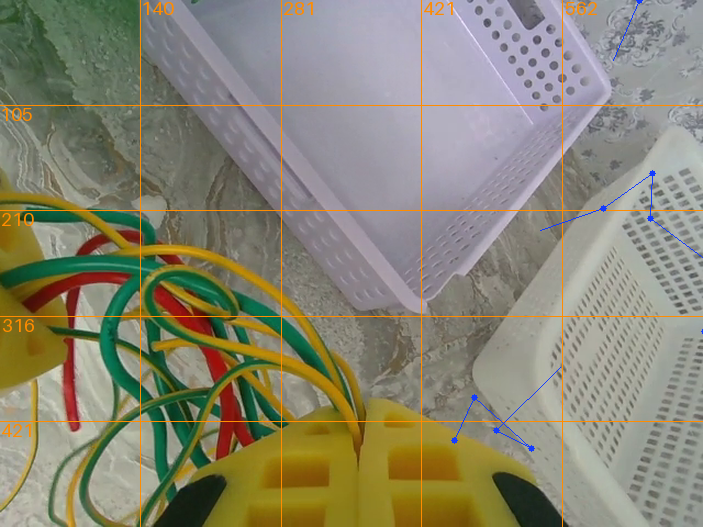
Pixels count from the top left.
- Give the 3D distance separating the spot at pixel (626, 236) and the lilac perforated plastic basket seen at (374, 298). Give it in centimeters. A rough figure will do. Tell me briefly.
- Straight line: 36 centimeters.
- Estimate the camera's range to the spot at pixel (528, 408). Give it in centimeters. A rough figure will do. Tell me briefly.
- About 28 centimeters from the camera.
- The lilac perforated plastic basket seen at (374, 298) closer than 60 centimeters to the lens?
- yes
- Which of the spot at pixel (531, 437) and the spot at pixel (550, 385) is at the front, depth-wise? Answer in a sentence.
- The spot at pixel (550, 385) sits closer.
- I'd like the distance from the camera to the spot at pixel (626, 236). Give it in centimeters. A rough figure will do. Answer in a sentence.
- That's 48 centimeters.
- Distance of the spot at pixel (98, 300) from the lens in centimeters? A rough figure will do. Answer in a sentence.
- The camera is 24 centimeters from the spot at pixel (98, 300).
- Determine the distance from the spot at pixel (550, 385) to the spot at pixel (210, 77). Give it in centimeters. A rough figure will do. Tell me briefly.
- Approximately 26 centimeters.
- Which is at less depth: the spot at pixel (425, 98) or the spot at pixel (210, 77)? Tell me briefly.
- Closer: the spot at pixel (210, 77)
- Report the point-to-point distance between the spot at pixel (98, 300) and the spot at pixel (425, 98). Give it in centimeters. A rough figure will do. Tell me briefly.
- Around 31 centimeters.
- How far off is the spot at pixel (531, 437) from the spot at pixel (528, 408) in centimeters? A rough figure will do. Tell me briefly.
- Roughly 5 centimeters in a straight line.
